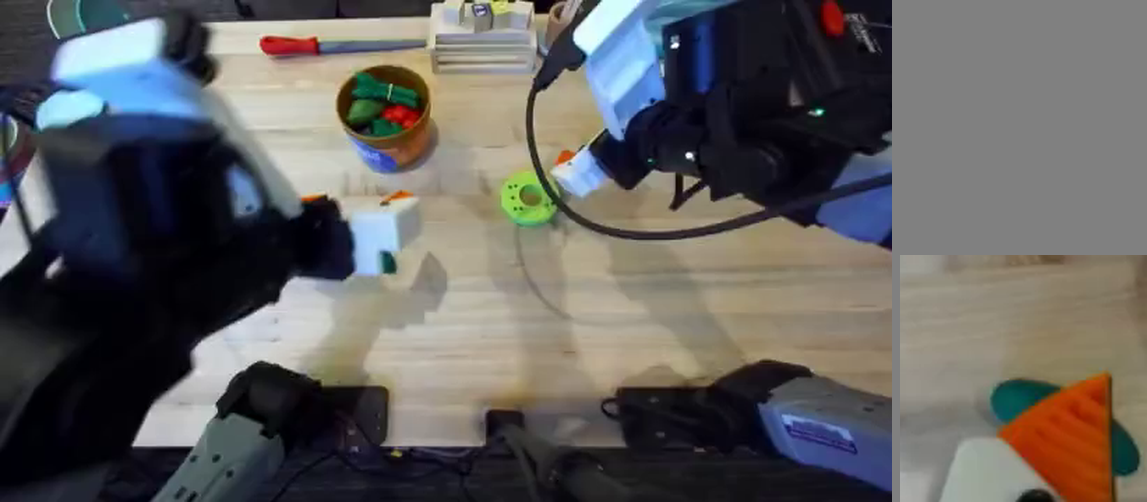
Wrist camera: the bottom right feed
The camera is separated from point (916, 299) by 33.9 centimeters.
From point (1086, 369) to point (1134, 444) it is 5.4 centimeters.
Taking depth into account, point (916, 299) and point (961, 302) are 2.5 centimeters apart.
The camera's distance to point (961, 302) comes out to 34.3 centimeters.
Relative to the camera, point (1134, 444) sits at a depth of 32.4 centimeters.
The camera sees point (1052, 312) at a depth of 34.9 centimeters.
The actual distance between point (1052, 312) and point (1027, 360) is close to 3.3 centimeters.
Relative to the camera, point (994, 345) sits at a depth of 34.1 centimeters.
